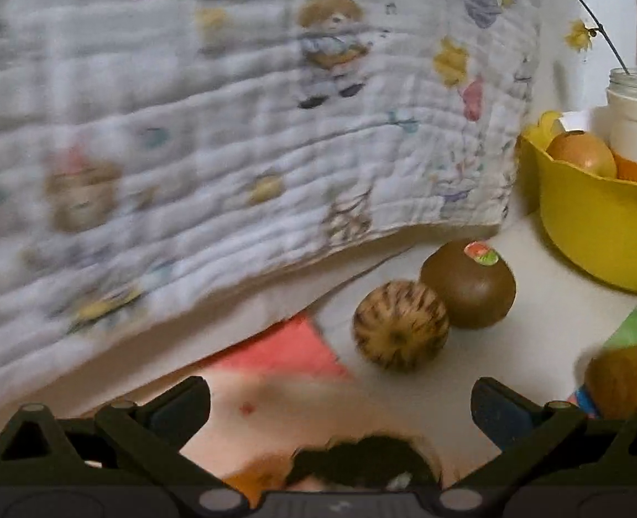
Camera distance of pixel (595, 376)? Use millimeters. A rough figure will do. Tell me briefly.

Close to 173 millimeters.

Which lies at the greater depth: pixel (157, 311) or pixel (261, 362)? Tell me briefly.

That would be pixel (261, 362).

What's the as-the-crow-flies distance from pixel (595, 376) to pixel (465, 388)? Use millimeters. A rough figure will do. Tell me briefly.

Best guess: 74 millimeters.

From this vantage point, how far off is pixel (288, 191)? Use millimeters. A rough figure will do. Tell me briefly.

183 millimeters.

